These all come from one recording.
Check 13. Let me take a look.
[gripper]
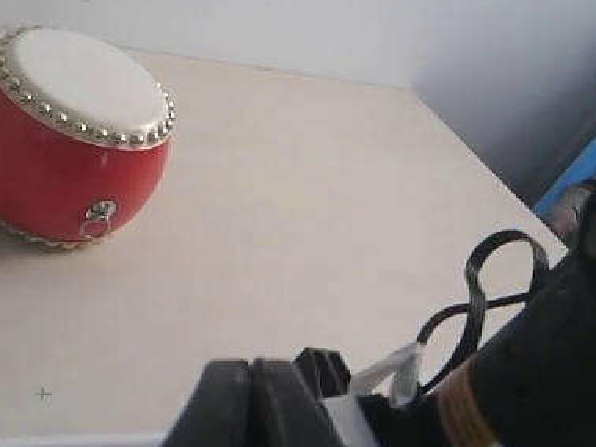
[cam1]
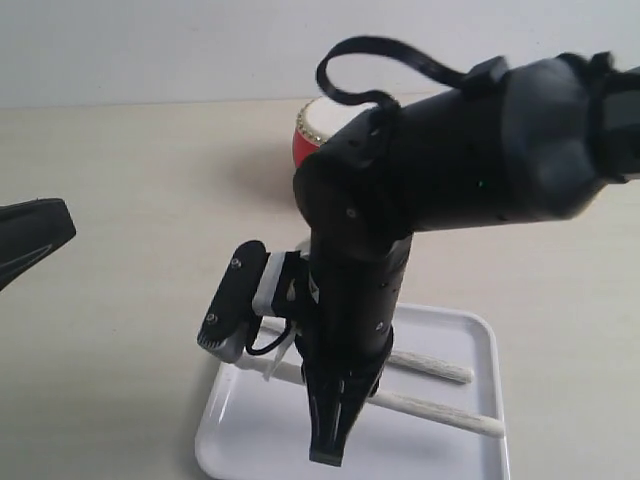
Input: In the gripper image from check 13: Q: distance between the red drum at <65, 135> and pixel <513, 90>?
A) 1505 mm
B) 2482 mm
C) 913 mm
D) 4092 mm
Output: C
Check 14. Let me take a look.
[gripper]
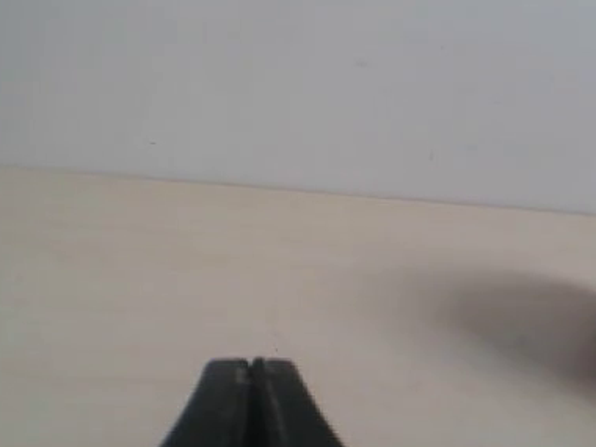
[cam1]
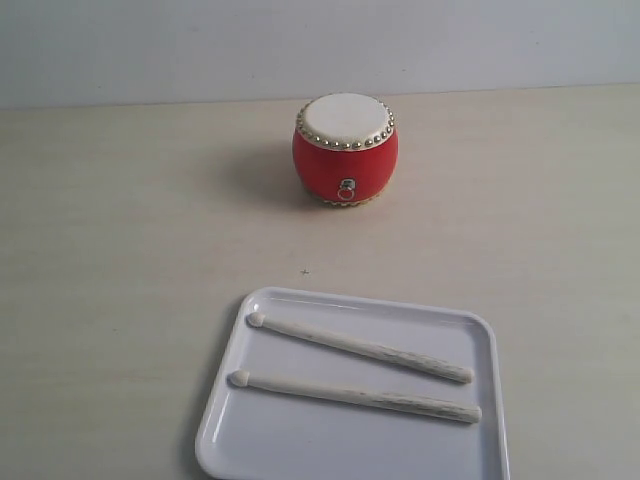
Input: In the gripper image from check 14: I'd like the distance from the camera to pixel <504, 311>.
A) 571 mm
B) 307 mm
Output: A
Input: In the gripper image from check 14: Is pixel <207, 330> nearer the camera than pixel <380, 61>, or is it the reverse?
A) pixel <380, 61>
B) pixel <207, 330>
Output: B
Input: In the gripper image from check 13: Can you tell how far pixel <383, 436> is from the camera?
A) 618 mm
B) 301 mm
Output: B
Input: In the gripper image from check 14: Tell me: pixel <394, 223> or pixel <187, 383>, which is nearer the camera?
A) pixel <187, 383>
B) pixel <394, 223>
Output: A
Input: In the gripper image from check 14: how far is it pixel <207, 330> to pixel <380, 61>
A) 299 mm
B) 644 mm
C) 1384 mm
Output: A
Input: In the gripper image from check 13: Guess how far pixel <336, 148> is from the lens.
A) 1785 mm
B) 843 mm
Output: B
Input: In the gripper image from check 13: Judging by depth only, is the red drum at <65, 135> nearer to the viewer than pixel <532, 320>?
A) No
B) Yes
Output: A
